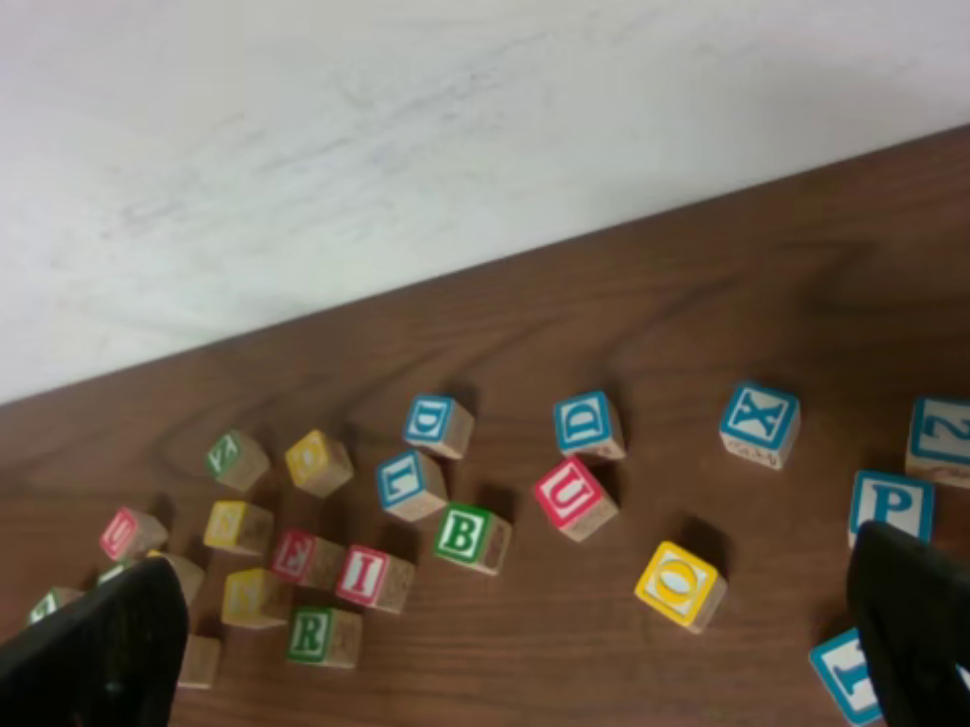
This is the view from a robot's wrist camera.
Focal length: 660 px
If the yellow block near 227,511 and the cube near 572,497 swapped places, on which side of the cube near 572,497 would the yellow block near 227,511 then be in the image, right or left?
Right.
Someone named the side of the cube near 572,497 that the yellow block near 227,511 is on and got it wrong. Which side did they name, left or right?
Right.
